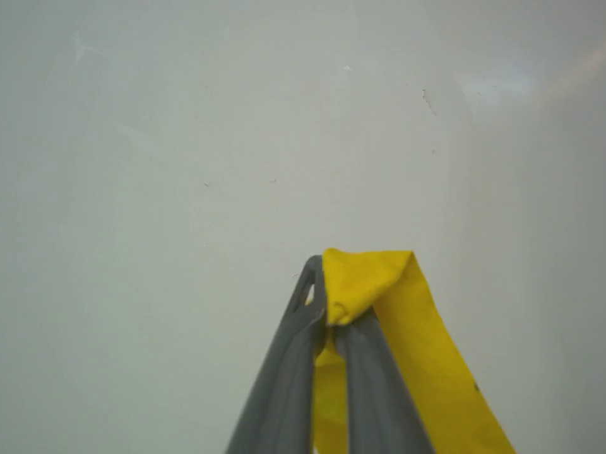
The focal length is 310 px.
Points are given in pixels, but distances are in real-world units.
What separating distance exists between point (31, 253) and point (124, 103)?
0.23 metres

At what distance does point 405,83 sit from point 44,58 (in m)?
0.55

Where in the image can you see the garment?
(366, 281)

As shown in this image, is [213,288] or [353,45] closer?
[213,288]

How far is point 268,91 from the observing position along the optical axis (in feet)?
1.65

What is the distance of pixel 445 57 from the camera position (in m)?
0.54

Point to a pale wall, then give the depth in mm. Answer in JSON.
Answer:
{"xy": [188, 158], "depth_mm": 452}

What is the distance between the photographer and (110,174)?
42.7cm

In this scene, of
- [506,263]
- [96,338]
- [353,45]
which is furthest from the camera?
[353,45]

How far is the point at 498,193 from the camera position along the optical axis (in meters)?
0.50

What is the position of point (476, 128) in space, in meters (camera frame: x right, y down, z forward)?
(0.309, -0.176, 0.521)

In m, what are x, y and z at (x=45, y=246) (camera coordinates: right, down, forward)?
(-0.299, 0.022, 0.391)

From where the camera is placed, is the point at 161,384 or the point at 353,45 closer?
the point at 161,384

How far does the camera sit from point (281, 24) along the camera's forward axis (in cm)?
52.1

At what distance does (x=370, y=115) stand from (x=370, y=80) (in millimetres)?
72

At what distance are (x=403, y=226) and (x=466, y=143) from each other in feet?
0.69

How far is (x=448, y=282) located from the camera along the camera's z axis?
1.435 ft

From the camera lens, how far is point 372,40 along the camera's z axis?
54.0 cm

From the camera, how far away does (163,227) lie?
0.41 m
